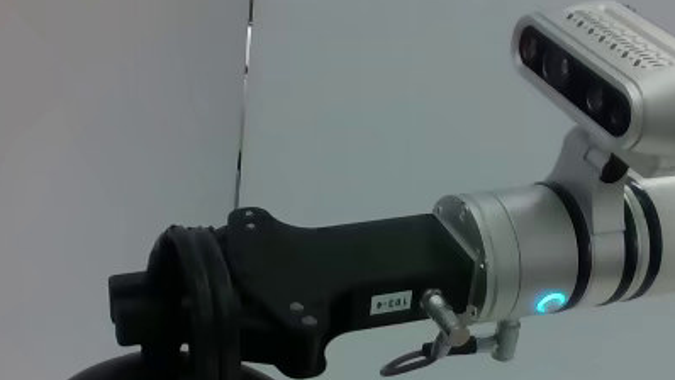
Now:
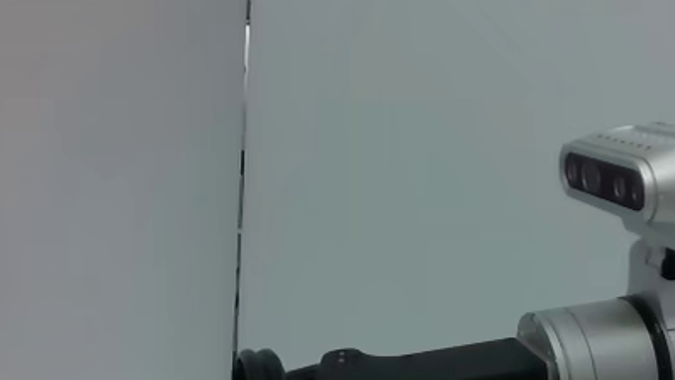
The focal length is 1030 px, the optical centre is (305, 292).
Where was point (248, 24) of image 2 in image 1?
[250, 25]
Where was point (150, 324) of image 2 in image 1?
hidden
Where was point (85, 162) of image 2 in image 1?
[85, 150]
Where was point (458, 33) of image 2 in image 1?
[454, 40]
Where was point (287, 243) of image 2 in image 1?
hidden
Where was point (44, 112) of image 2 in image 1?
[48, 100]
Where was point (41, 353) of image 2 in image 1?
[35, 334]
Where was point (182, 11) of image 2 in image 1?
[185, 7]
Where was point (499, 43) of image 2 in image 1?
[493, 51]
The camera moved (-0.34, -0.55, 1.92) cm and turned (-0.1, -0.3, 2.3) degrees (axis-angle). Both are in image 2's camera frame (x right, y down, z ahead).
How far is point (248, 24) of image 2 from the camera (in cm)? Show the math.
Same point in image 1: (250, 25)
Lens distortion: small
With the camera's turn undone = (250, 25) rotated by (0.1, 0.3, -2.3) degrees = (245, 25)
Shift in x = 245 − 248 = -3 px, too small to triangulate
Estimated depth ≈ 86.4 cm
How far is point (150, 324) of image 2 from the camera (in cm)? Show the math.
Same point in image 1: hidden, so can't triangulate
Estimated depth ≈ 76.0 cm
